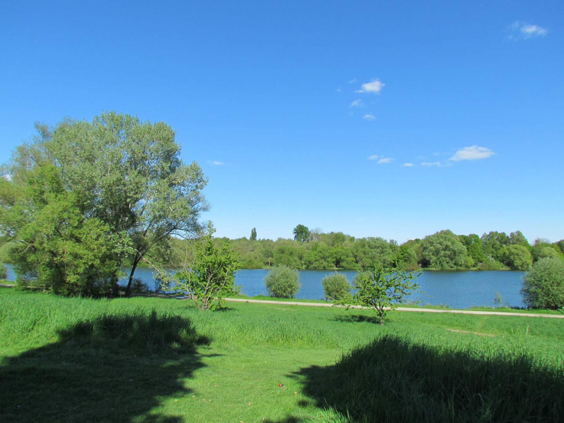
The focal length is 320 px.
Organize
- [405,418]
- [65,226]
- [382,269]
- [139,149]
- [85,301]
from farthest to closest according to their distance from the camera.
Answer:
1. [139,149]
2. [65,226]
3. [382,269]
4. [85,301]
5. [405,418]

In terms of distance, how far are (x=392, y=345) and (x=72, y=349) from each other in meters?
7.13

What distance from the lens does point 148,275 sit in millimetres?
71500

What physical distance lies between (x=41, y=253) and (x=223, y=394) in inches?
904

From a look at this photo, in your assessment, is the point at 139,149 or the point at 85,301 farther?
the point at 139,149

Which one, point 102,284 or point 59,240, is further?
point 102,284

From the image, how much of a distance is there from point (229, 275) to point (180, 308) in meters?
3.83

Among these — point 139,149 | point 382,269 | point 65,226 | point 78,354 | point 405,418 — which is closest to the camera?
point 405,418

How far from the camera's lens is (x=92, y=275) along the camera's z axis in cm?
2420

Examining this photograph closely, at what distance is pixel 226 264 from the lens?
19094mm

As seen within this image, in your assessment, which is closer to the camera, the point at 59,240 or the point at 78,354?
the point at 78,354

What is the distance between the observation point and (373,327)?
1850 cm

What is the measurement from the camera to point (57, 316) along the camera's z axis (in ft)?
28.2

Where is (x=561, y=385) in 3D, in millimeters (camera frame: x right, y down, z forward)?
(3461, 2161, 3955)

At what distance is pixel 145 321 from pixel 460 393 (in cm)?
832

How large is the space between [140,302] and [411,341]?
830 inches

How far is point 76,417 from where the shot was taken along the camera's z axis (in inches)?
164

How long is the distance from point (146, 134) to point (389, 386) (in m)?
28.0

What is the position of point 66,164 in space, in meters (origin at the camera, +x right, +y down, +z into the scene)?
(-17.61, -3.85, 26.08)

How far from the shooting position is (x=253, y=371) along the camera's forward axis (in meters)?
7.44

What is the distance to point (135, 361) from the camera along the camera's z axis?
7168mm

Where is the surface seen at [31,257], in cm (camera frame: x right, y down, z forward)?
(-1725, 318, 2203)

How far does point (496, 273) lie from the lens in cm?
7806
